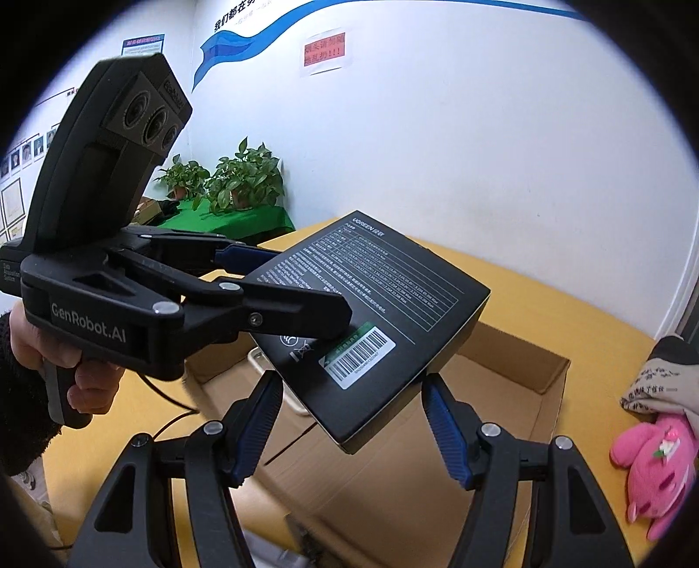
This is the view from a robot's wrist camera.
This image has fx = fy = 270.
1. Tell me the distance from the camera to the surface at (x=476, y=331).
The camera is 38 cm from the surface at (x=476, y=331).
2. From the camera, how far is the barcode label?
Approximately 11 cm.
